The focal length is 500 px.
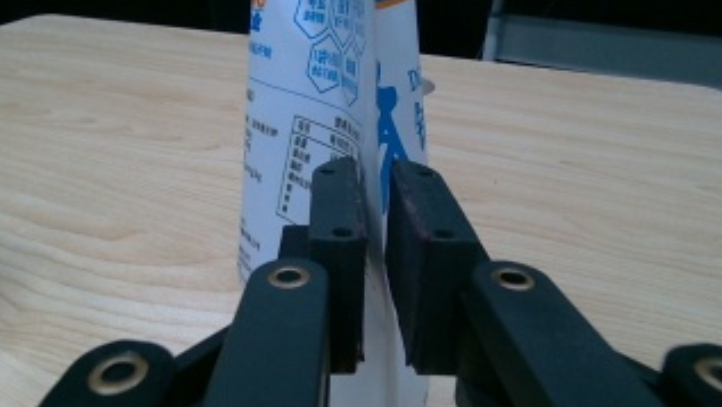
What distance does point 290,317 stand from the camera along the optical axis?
62 mm

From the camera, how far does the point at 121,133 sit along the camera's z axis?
357mm

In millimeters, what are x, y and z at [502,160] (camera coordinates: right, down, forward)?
(90, -28, 323)

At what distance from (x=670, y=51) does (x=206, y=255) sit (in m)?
1.54

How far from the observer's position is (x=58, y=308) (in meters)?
0.22

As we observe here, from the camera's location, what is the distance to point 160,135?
354 millimetres

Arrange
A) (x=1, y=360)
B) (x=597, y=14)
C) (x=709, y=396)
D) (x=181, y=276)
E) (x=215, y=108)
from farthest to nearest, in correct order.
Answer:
(x=597, y=14)
(x=215, y=108)
(x=181, y=276)
(x=1, y=360)
(x=709, y=396)

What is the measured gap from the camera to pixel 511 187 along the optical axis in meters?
0.30

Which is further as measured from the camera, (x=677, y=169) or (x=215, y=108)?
(x=215, y=108)

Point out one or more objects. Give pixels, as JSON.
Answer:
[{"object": "bag", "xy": [329, 82]}]

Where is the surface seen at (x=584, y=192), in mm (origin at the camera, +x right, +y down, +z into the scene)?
(129, -7, 294)

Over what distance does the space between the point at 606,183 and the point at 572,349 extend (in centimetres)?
27.3

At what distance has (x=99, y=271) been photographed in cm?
23.7

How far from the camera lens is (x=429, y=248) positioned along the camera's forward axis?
0.07 m

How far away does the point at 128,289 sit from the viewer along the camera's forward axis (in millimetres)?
226

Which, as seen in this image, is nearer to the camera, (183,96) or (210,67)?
(183,96)

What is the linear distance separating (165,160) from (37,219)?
0.276 feet

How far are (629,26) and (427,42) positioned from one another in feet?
1.99
